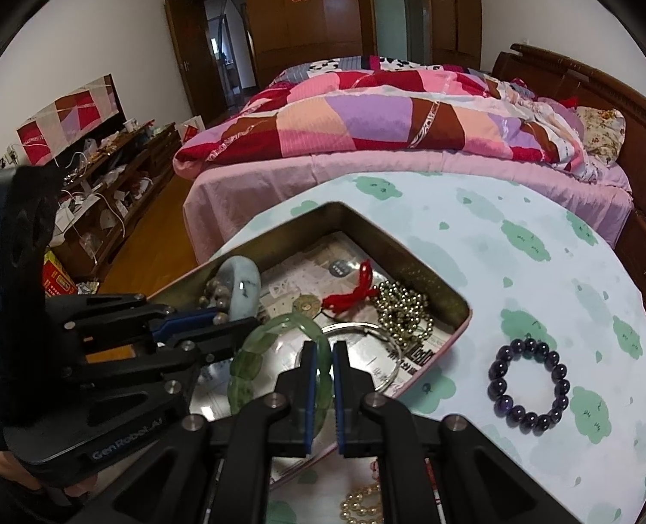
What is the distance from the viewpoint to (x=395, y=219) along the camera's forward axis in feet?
0.880

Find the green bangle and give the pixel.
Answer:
(258,353)

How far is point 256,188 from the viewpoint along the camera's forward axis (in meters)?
0.722

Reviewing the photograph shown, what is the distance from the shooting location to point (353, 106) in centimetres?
67.8

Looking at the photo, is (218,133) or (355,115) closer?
(355,115)

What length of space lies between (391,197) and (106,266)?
1.614 metres

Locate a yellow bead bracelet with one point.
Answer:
[362, 507]

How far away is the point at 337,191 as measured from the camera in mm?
303

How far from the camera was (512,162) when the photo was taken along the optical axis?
0.661 m

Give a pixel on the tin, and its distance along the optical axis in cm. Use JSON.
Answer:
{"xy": [420, 273], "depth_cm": 18.0}

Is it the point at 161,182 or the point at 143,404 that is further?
the point at 161,182

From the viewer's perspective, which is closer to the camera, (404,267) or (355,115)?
(404,267)

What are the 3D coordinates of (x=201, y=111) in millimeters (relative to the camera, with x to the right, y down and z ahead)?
(-1549, -1995, 2753)

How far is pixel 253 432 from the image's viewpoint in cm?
6.0

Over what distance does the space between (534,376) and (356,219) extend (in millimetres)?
200

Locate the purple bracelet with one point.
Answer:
(529, 385)

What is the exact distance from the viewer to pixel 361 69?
1.380 m

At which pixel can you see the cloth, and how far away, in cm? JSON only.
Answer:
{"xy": [545, 290], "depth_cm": 19.0}

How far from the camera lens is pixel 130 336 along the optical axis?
0.112 metres

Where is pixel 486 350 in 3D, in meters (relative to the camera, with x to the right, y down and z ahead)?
(0.127, 0.066, 0.168)

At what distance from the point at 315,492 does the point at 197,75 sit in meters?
3.843

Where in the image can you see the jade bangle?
(244, 286)

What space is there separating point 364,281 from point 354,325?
3.7 centimetres
